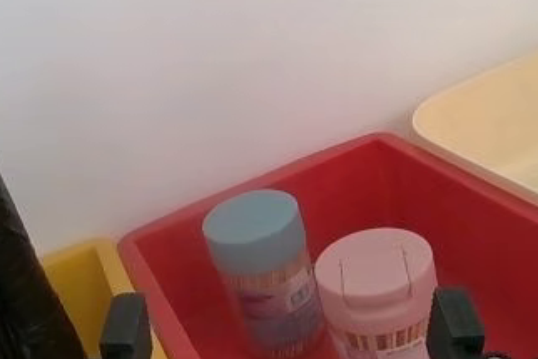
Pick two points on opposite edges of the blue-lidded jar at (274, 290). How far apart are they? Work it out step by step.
True span ≈ 9.2 cm
Opposite edges: (242, 194), (296, 355)
Span in the image = √((296 - 242)² + (355 - 194)²) = 170 px
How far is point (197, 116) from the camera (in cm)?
38.2
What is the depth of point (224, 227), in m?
0.335
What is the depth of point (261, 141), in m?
0.406
